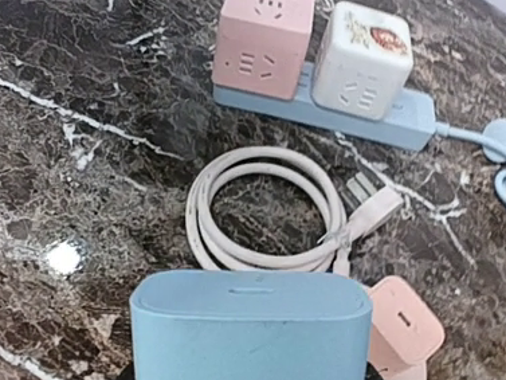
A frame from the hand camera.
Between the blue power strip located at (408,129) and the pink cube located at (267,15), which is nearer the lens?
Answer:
The nearer one is the pink cube.
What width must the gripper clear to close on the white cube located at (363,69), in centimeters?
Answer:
I'd say 5.9 cm.
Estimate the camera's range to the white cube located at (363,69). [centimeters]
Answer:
That's 28.5 cm.
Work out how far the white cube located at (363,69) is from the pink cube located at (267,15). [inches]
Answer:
Approximately 2.7 in.
